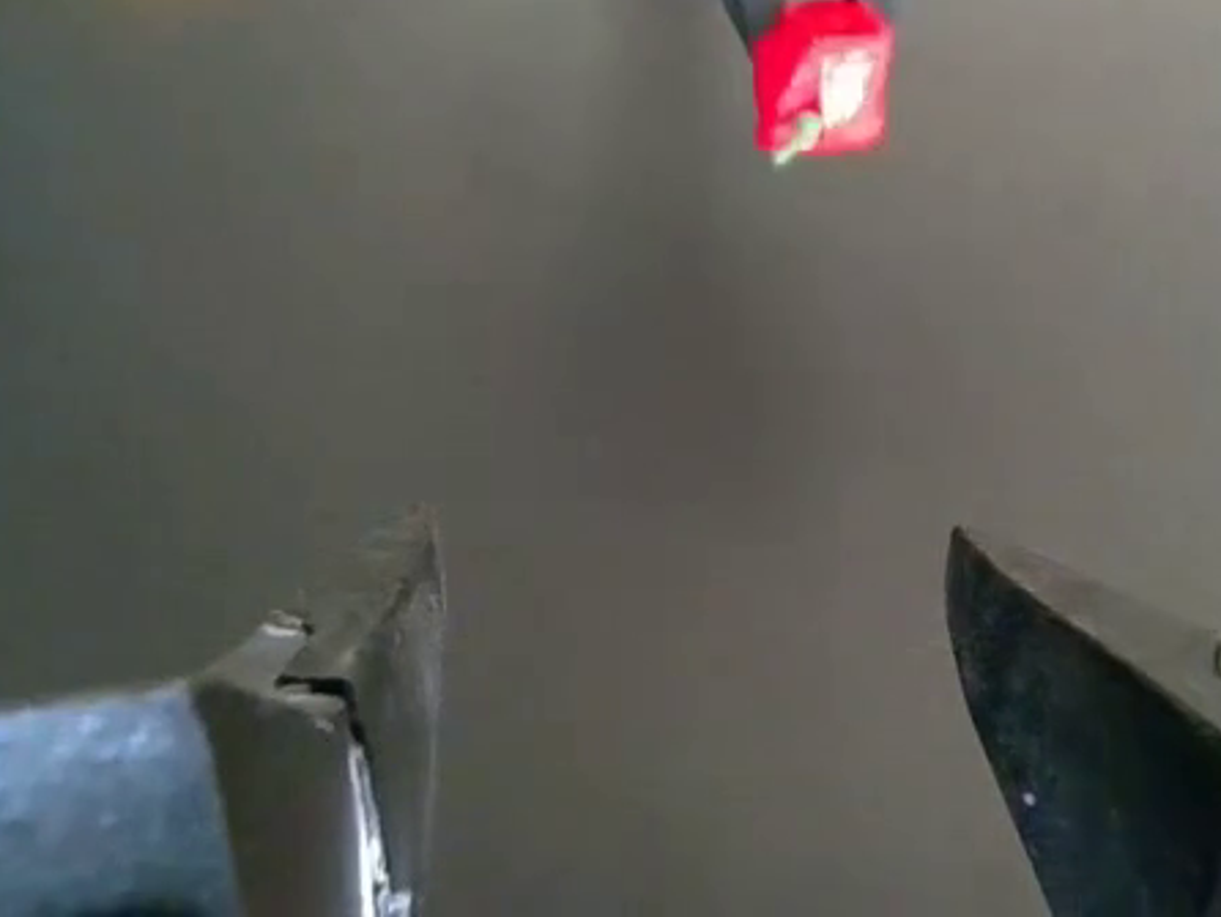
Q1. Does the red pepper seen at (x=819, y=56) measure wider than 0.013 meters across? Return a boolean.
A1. true

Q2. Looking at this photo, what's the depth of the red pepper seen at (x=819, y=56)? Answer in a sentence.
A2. Measured from the camera, the red pepper seen at (x=819, y=56) is 20 centimeters away.

